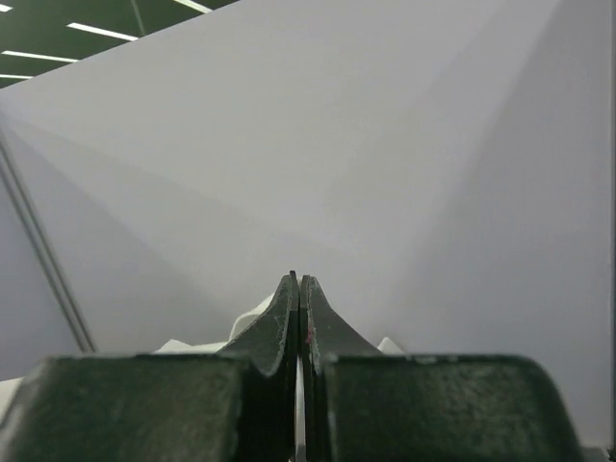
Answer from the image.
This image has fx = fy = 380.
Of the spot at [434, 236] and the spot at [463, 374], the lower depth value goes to the spot at [463, 374].
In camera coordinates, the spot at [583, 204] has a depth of 599 mm.
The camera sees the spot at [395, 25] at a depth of 592 mm.
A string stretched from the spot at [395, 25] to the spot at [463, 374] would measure 667 mm.
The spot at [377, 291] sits 745 mm from the camera.
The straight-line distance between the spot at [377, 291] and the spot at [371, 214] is 158 mm.
